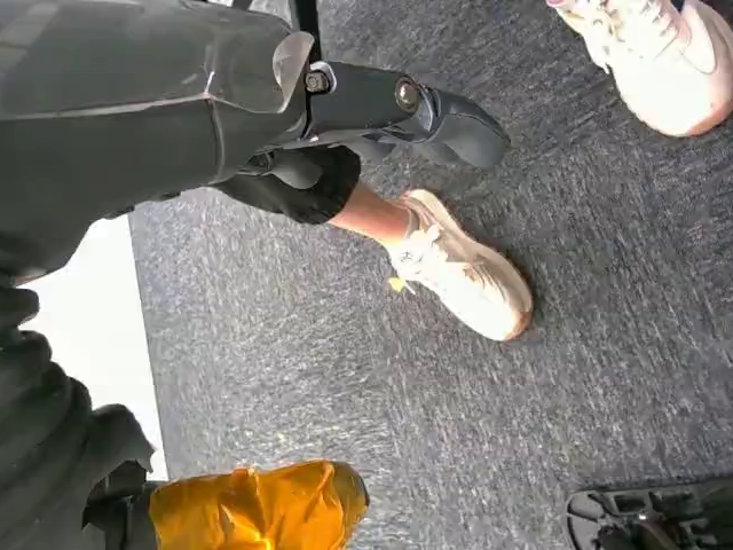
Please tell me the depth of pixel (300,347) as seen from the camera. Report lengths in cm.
84.4 cm
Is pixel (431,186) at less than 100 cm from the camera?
yes
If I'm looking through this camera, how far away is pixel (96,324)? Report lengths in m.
1.184 m
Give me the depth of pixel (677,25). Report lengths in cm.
42.1 cm
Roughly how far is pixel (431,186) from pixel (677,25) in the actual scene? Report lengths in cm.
32.1 cm
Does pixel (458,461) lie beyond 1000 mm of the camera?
no
